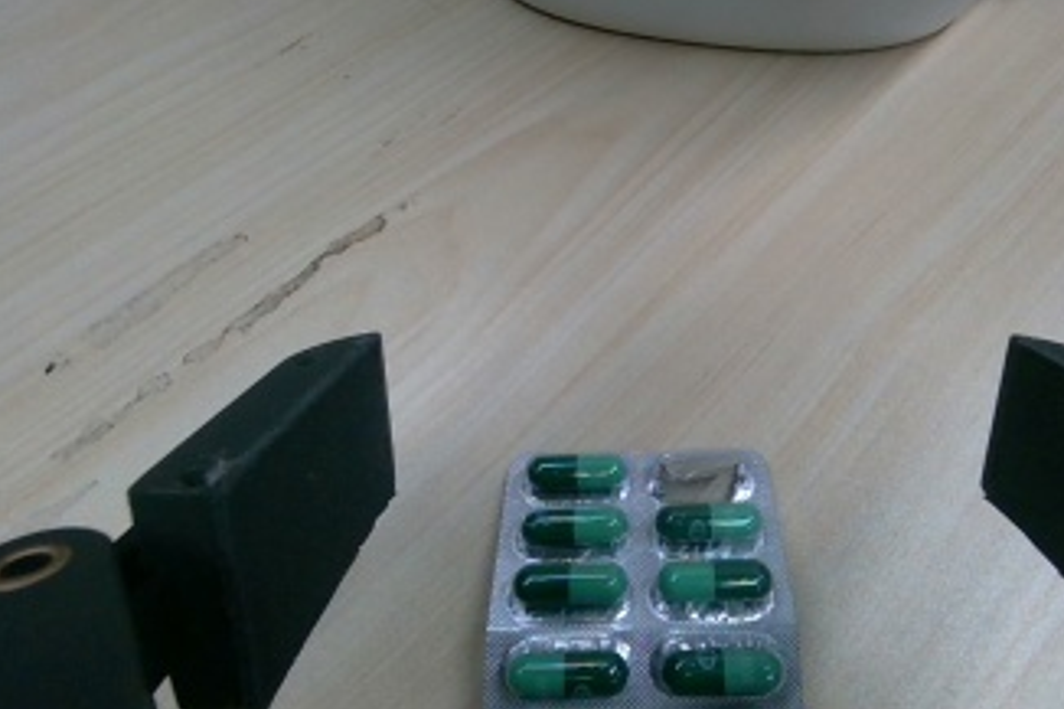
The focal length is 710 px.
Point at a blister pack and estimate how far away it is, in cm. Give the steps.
Pixel: (644, 599)
Opposite edges: (494, 581), (788, 581)
Apparent size = 788 − 494 = 294 px
True size ≈ 5.7 cm
Depth = focal length × true size / apparent size = 710 × 5.7 / 294 = 13.8 cm
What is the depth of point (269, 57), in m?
0.227
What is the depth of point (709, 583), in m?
0.133
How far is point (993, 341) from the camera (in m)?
0.175
